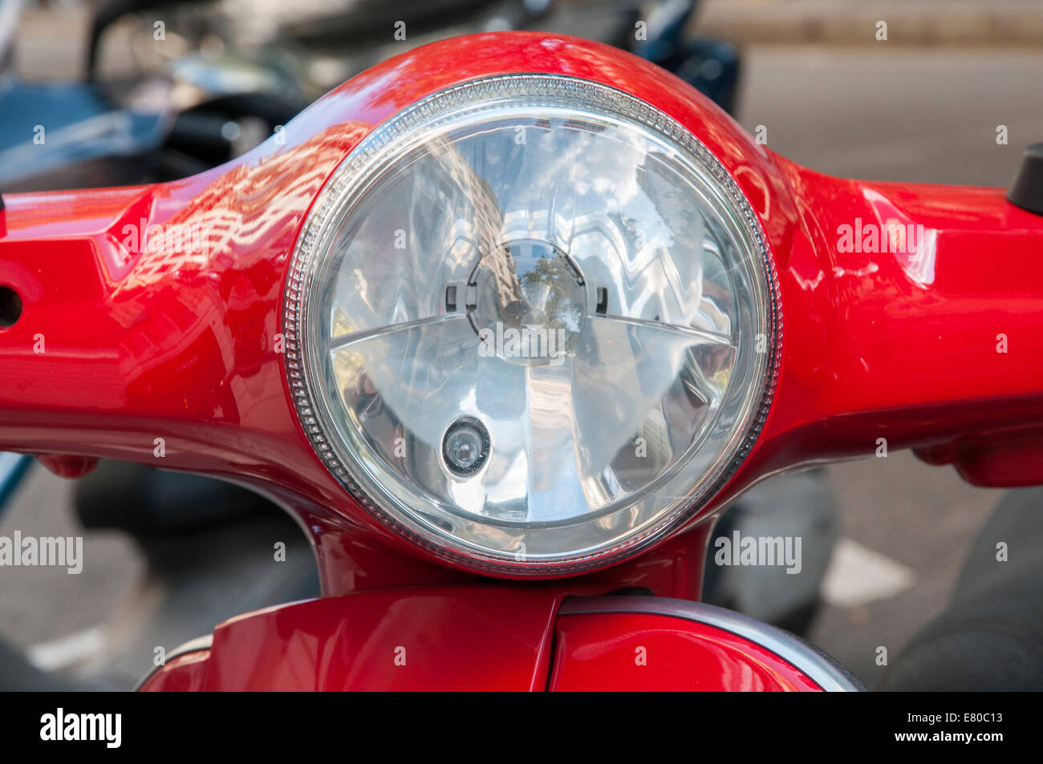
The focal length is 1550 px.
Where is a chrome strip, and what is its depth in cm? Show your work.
Location: (736, 625)
Edge pixels: (566, 600), (865, 686)
Size in the image = √((865 - 566)² + (686 - 600)²) = 311 px
True size ≈ 10.8 cm
Depth = focal length × true size / size in the image = 1550 × 10.8 / 311 = 53.8 cm
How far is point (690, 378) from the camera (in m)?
0.531
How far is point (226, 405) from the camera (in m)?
0.539
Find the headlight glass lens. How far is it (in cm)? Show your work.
Location: (532, 325)
Edge pixels: (469, 83), (590, 563)
Size in the image = √((590 - 469)² + (563 - 83)²) = 495 px
True size ≈ 16.6 cm
Depth = focal length × true size / size in the image = 1550 × 16.6 / 495 = 52.0 cm
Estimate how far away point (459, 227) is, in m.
0.516
